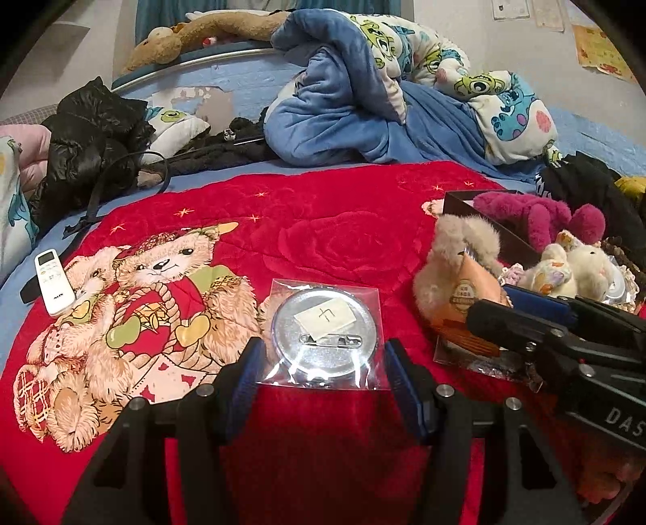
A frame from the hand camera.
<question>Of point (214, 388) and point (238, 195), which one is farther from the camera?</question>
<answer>point (238, 195)</answer>
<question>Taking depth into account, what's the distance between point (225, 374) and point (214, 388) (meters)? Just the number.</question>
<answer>0.011</answer>
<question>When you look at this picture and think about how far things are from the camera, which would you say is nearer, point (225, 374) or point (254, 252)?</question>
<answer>point (225, 374)</answer>
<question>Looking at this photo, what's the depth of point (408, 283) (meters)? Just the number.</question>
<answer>0.211</answer>
